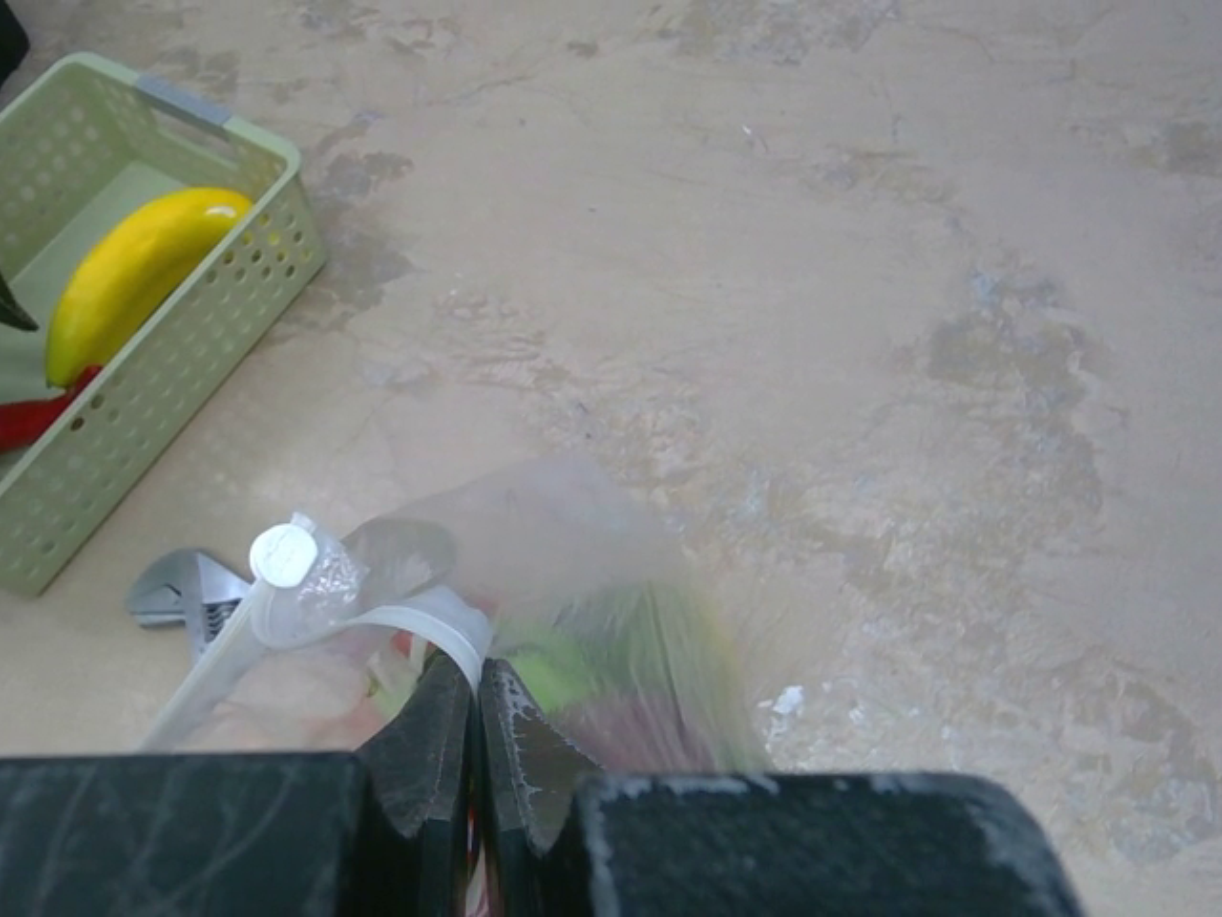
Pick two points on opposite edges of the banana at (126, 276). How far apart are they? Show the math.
Physical size ≈ 13.6 cm
Edges: (47, 363), (209, 188)
Apparent size = √((209 − 47)² + (363 − 188)²) = 238 px
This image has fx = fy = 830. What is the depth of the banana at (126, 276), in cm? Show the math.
Depth = focal length × physical size / apparent size = 830 × 13.6 / 238 = 47.4 cm
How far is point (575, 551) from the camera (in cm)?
42.3
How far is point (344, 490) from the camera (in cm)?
45.9
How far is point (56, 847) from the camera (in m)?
0.031
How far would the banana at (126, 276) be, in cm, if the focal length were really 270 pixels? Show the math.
Depth = focal length × physical size / apparent size = 270 × 13.6 / 238 = 15.4 cm
